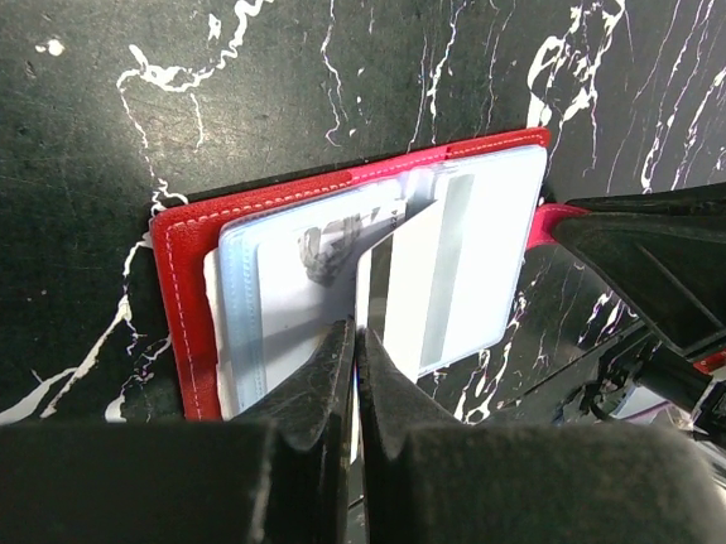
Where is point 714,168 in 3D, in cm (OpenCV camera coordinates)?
(27.2, -8.0, 38.0)

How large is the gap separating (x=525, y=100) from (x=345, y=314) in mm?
108

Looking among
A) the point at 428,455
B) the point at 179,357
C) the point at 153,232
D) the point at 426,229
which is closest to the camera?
the point at 428,455

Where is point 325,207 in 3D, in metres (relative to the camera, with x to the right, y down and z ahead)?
(-0.011, -0.018, 0.139)

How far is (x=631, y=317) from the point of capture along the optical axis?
16.41 inches

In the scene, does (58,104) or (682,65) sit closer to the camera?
(58,104)

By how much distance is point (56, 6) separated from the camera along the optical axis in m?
0.088

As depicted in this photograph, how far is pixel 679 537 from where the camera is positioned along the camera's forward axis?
1.15 inches

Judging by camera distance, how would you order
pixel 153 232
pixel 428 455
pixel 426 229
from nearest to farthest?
pixel 428 455, pixel 153 232, pixel 426 229

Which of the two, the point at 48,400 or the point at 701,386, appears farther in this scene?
the point at 701,386

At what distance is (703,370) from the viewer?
216mm

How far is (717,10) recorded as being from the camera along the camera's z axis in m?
0.260

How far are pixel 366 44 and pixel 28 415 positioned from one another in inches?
5.02

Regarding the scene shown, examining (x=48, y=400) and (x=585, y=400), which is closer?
(x=48, y=400)

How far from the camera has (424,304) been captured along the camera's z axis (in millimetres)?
187

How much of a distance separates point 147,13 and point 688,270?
218 mm

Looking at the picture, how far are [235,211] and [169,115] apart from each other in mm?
28

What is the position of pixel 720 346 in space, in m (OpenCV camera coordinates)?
(0.149, 0.031, 0.205)

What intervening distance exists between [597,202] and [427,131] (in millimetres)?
110

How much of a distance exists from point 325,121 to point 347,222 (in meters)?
0.029

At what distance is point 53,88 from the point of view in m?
0.093

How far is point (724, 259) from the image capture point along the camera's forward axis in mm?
197

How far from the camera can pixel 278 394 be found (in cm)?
9.1
